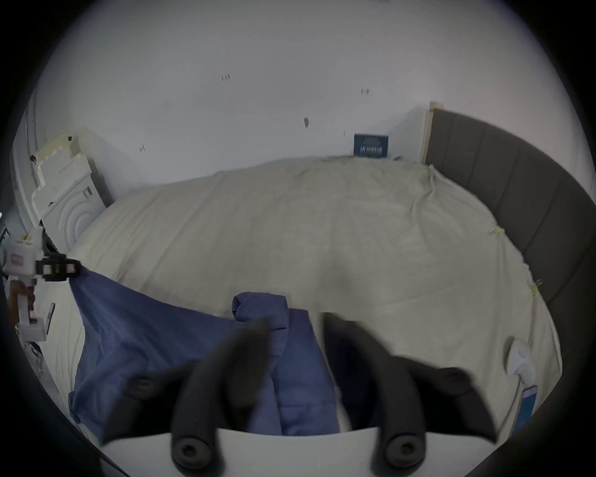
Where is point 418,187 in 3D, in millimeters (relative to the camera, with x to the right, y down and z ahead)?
(383, -163, 462)

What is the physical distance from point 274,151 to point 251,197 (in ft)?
1.327

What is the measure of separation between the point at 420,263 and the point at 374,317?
0.144 metres

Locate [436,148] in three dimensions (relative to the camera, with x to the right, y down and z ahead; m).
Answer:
(0.595, -0.389, 0.543)

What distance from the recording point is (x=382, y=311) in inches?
8.92

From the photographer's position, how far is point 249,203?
48.0 cm

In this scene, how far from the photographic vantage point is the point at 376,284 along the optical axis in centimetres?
26.1

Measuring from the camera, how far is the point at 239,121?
0.674 metres

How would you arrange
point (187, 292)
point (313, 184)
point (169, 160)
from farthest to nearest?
point (169, 160)
point (313, 184)
point (187, 292)

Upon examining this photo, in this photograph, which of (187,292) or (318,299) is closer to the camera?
(318,299)

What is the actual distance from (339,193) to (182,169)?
0.894 meters

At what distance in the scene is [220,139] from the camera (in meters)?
0.728

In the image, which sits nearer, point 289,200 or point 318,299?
point 318,299

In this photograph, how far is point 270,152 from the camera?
30.82 inches

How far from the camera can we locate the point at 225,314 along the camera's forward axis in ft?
0.807

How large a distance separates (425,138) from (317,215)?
2.488 ft

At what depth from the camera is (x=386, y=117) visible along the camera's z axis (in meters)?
0.633

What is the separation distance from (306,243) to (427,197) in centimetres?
39.2

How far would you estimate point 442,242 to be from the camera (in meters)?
0.298

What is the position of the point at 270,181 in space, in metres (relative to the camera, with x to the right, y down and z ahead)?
(-0.096, -0.199, 0.583)

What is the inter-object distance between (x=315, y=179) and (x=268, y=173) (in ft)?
0.667

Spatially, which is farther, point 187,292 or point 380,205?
point 380,205

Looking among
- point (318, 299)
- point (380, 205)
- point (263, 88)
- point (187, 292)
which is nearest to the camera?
point (318, 299)
